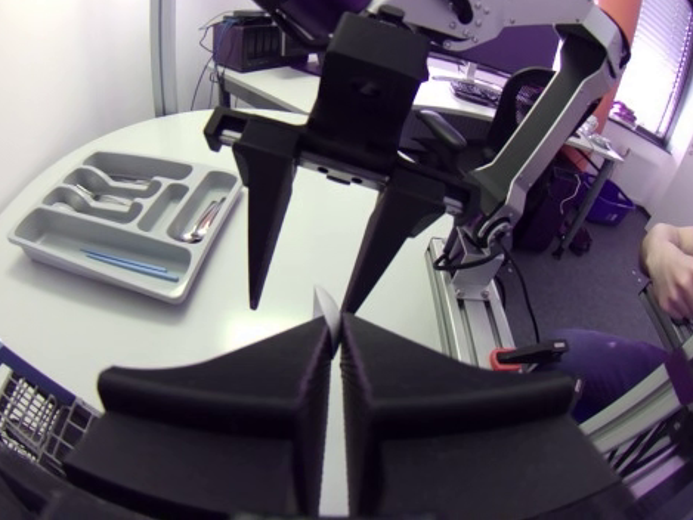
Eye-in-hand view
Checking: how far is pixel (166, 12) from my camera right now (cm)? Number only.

59.8

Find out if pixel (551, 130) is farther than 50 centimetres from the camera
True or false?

False.

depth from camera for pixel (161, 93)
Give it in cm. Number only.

75.6

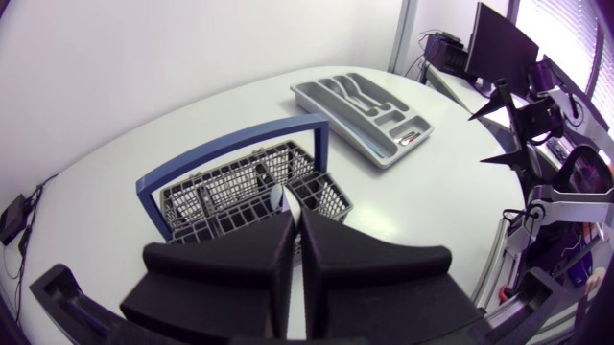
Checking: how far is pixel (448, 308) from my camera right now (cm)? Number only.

2.7

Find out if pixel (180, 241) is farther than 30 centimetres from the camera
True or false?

False.

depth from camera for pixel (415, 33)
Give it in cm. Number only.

118.4

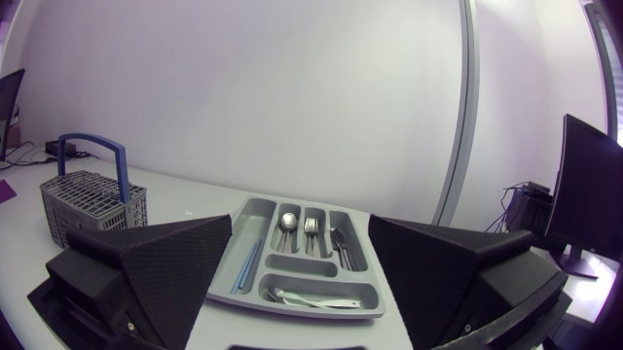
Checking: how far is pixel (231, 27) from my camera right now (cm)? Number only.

68.3

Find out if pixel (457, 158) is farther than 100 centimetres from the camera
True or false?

False.

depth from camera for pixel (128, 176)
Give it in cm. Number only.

64.9

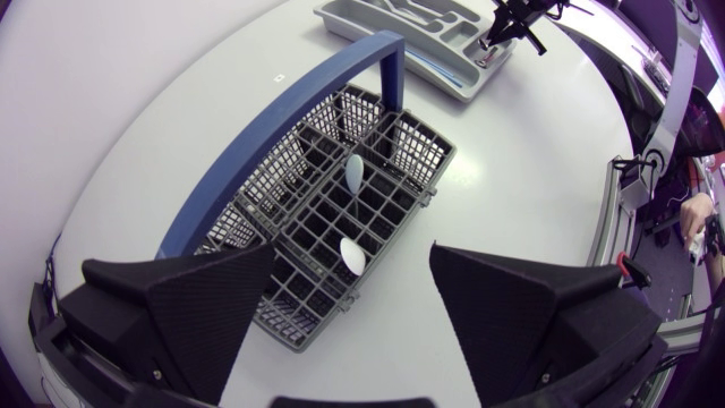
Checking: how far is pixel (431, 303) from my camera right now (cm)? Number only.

27.0

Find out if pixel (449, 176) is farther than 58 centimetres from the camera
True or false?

False.

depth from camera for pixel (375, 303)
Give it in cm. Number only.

27.5

